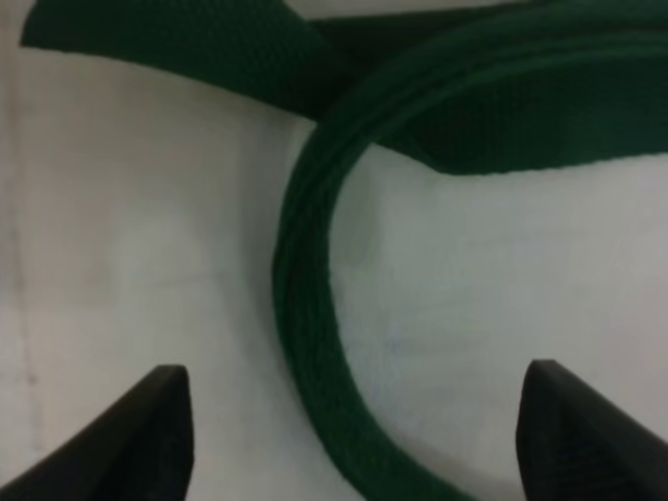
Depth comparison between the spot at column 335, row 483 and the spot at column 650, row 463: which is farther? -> the spot at column 335, row 483
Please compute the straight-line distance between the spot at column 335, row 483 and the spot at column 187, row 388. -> ~3.0 inches
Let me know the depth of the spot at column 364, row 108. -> ~5.7 inches
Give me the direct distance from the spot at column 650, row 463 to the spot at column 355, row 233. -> ~3.6 inches
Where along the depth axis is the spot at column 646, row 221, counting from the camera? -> ~6.6 inches
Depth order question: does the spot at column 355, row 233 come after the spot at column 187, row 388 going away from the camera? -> yes
